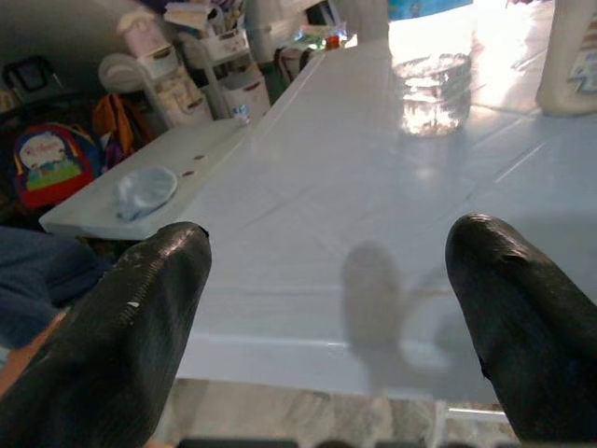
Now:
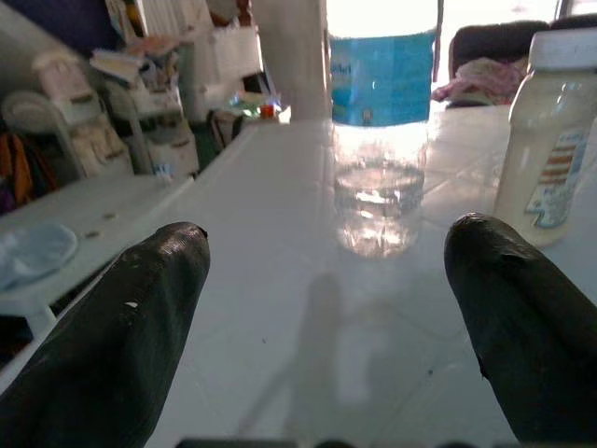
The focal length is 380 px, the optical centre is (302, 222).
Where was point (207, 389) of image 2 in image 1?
[302, 224]
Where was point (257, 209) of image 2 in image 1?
[329, 118]
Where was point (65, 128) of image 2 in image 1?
[151, 84]
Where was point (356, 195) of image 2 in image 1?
[409, 84]
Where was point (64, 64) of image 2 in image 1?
[144, 22]
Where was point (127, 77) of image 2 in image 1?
[197, 26]
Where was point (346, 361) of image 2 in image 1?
[401, 202]
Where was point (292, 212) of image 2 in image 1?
[359, 116]
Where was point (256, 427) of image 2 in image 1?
[337, 239]
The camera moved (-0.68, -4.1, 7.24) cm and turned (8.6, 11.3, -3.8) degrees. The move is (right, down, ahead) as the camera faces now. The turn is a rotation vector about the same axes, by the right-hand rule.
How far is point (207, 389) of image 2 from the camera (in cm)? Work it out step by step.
In image 1: (302, 224)
Lens distortion: small
Corrected for the turn = (302, 224) rotated by (-8.6, -11.3, 3.8) degrees = (223, 280)
Disparity in y = 280 - 389 = -109 px
Pixels from centre = 280 - 222 = 58 px
Depth = (focal length * move down - pixels from centre * move ahead) / disparity = (380 * (-4.1) - 58 * 7.24) / (-109) = (-1558 - 419.92) / (-109) = -1977.92 / (-109) = 18.1 cm
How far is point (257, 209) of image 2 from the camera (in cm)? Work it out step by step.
In image 1: (329, 118)
Lens distortion: small
Corrected for the turn = (329, 118) rotated by (-8.6, -11.3, 3.8) degrees = (259, 177)
Disparity in y = 177 - 209 = -32 px
Pixels from centre = 177 - 222 = -45 px
Depth = (focal length * move down - pixels from centre * move ahead) / disparity = (380 * (-4.1) - (-45) * 7.24) / (-32) = (-1558 - (-325.8)) / (-32) = -1232.2 / (-32) = 38.5 cm
